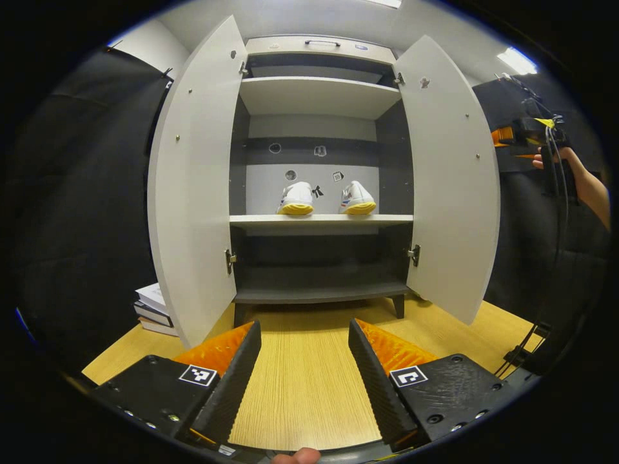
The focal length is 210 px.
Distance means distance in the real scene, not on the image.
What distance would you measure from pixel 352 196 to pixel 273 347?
1.474 feet

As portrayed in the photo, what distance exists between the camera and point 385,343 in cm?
10.4

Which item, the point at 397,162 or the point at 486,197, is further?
the point at 397,162

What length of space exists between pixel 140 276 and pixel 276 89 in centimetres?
97.2

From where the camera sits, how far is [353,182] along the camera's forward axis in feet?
1.463

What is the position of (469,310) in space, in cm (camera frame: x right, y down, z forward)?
(30.7, 17.0, 28.0)

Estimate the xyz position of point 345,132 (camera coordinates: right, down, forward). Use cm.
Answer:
(13.4, -43.0, 69.1)

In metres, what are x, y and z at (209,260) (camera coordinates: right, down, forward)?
(-0.182, 0.057, 0.339)

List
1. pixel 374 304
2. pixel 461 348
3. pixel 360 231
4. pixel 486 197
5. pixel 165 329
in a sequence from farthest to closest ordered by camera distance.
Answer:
pixel 360 231
pixel 374 304
pixel 165 329
pixel 461 348
pixel 486 197

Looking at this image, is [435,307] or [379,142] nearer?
[435,307]

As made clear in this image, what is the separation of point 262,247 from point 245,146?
416mm

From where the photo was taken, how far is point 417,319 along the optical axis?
0.512 metres

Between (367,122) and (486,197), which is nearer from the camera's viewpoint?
(486,197)

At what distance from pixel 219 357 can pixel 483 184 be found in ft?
1.391

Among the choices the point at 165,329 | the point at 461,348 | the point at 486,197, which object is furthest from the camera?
the point at 165,329

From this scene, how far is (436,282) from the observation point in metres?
0.395

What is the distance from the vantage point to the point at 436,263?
400mm

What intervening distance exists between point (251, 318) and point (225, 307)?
0.198 meters

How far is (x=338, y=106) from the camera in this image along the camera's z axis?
0.584 metres

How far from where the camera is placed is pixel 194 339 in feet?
0.782

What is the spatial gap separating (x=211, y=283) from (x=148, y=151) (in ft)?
2.815

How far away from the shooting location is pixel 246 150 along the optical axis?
0.656m

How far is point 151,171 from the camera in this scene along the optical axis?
177 mm
